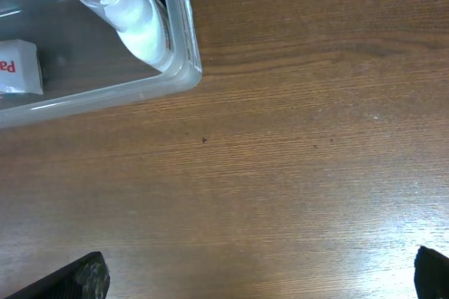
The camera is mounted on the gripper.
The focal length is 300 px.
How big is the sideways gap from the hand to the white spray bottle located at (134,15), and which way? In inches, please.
Around 3.0 in left.
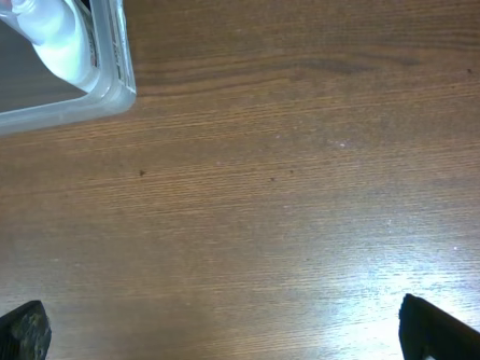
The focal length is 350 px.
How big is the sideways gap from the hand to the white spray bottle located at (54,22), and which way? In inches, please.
Around 3.4 in left.
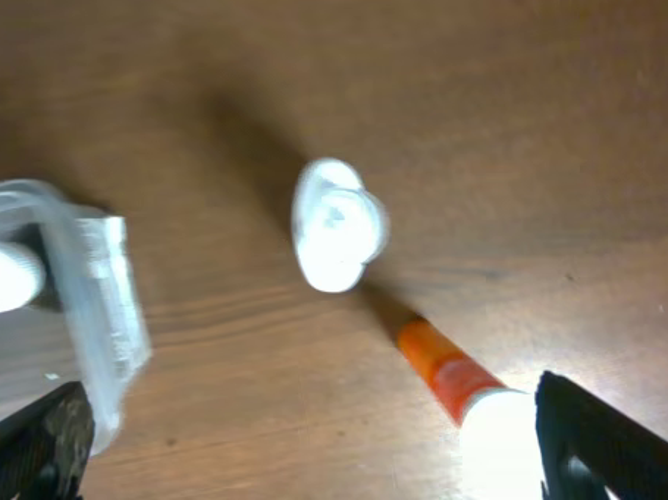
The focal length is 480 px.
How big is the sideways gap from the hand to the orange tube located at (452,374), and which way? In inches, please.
Around 2.9 in right.
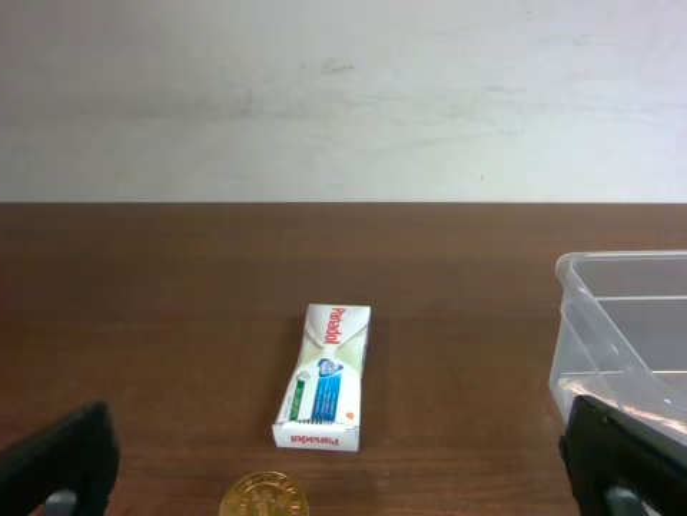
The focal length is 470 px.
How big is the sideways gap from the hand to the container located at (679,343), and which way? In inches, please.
Around 9.2 in right.
